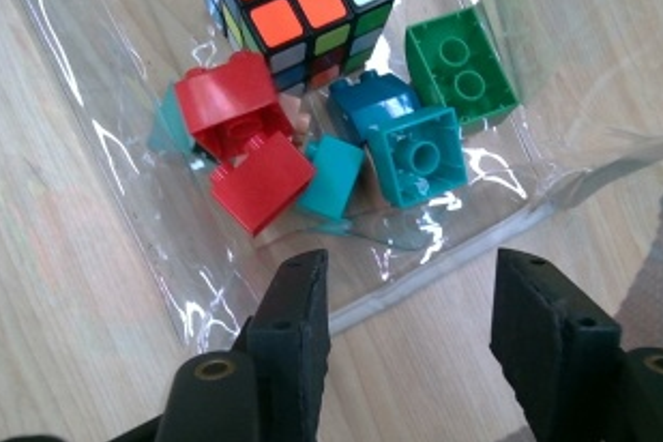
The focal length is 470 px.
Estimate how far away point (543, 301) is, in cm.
7.8
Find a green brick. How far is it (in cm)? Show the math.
Position in the image: (460, 63)
Edges: (417, 88), (494, 51)
Span in pixels = sqrt((494 - 417)^2 + (88 - 51)^2) = 85 px
Real span: about 3.5 cm
Distance from the camera = focal length * real span / span in pixels = 470 * 3.5 / 85 = 19.4 cm
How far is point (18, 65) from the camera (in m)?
0.195
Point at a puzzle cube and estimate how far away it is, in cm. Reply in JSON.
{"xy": [305, 26], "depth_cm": 16.5}
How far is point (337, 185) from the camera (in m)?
0.191
